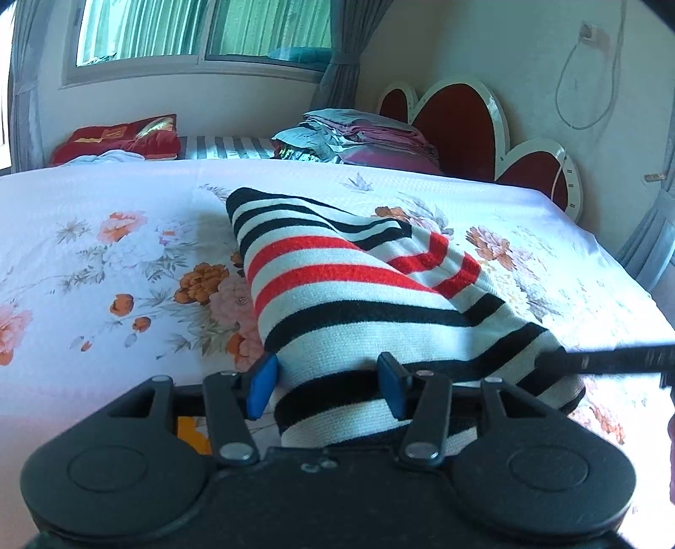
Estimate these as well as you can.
What's the depth of the spot at column 117, row 143 in this frame (cm)?
106.8 centimetres

What's the depth to the spot at column 481, row 256 (cm)?
41.7 centimetres

Pick the farther one: the spot at column 202, row 70 or the spot at column 314, row 302.
The spot at column 202, row 70

